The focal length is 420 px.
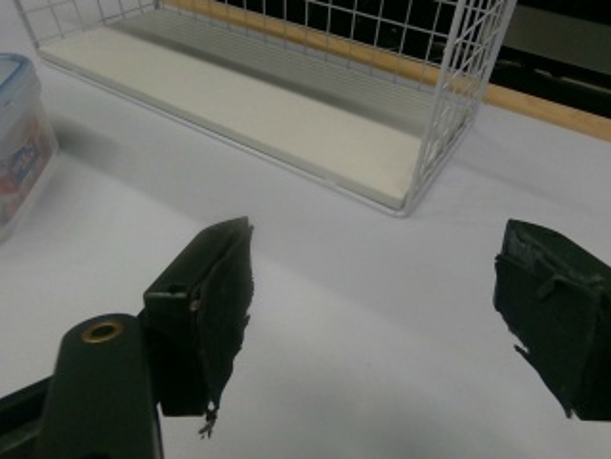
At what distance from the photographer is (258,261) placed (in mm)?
257

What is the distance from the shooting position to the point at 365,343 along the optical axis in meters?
0.22

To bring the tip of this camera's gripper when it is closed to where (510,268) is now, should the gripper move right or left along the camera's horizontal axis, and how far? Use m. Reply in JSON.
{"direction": "right", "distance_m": 0.030}

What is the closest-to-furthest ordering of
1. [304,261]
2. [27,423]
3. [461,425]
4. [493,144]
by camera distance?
[27,423] < [461,425] < [304,261] < [493,144]

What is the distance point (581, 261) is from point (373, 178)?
223 millimetres

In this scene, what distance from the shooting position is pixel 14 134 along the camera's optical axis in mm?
259

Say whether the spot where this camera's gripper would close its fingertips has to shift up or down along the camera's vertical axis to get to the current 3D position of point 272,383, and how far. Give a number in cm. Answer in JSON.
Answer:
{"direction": "down", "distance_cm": 6.8}

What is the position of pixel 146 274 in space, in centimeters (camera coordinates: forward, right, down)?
(24.7, -9.2, 2.6)

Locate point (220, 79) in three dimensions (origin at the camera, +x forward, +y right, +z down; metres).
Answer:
(0.387, -0.077, -0.138)

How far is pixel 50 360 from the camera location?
0.687 feet

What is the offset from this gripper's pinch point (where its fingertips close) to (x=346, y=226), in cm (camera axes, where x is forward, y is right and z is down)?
(16.7, 1.1, -0.8)

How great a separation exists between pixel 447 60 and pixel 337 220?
121mm

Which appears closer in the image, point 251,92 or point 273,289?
point 273,289

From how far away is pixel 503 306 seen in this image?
0.307ft

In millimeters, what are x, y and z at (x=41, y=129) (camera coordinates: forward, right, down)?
(291, -178, -68)

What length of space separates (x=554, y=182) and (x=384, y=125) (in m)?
0.14

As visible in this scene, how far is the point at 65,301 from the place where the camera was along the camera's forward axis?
0.768 ft

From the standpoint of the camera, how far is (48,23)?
503 mm

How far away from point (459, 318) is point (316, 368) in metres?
0.09

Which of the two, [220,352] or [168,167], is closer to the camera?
[220,352]

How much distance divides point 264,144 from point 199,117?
6.6 cm

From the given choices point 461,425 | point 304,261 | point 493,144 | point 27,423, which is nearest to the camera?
point 27,423

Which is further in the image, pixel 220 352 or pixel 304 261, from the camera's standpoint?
pixel 304 261

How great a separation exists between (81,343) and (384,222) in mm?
236

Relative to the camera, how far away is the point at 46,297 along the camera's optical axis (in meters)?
0.23

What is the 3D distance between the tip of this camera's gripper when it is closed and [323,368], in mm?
116

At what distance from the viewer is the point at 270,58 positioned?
42.1cm
